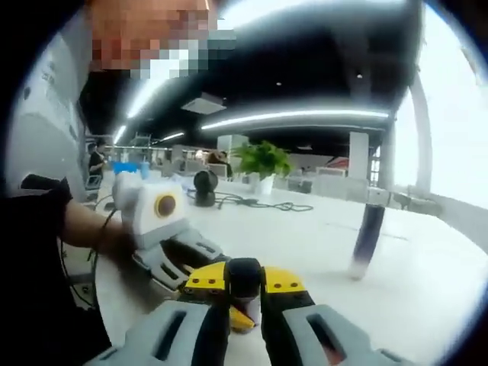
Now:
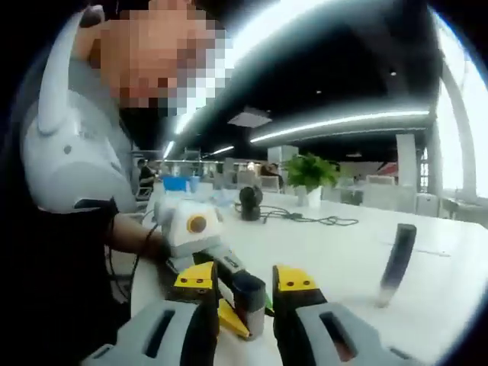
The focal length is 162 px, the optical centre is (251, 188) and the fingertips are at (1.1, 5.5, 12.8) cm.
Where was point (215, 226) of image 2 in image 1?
[184, 207]
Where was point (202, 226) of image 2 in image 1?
[171, 208]
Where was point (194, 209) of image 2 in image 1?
[162, 187]
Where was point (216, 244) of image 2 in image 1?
[185, 229]
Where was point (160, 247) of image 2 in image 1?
[119, 238]
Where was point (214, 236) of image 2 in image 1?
[183, 220]
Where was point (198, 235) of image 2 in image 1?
[166, 220]
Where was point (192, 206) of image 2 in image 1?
[161, 182]
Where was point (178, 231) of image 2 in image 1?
[144, 215]
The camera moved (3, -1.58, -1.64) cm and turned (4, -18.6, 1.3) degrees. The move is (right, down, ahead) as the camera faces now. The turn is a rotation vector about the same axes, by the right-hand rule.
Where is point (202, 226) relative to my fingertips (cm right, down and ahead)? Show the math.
Match in image 1: (171, 208)
Lens distortion: too large to triangulate
Depth ≈ 19.2 cm
Right of the camera ≈ -6.2 cm
Down from the camera ≈ 4.8 cm
Offset = (right, down, depth) - fingertips = (-6.2, 4.8, 19.2) - (1.1, 5.5, 12.8) = (-7.3, -0.7, 6.4) cm
Between the fingers? no
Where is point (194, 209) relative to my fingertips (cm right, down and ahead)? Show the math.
Match in image 1: (162, 187)
Lens distortion: too large to triangulate
Depth ≈ 18.7 cm
Right of the camera ≈ -6.9 cm
Down from the camera ≈ 2.6 cm
Offset = (right, down, depth) - fingertips = (-6.9, 2.6, 18.7) - (1.1, 5.5, 12.8) = (-8.0, -2.9, 5.9) cm
Between the fingers? no
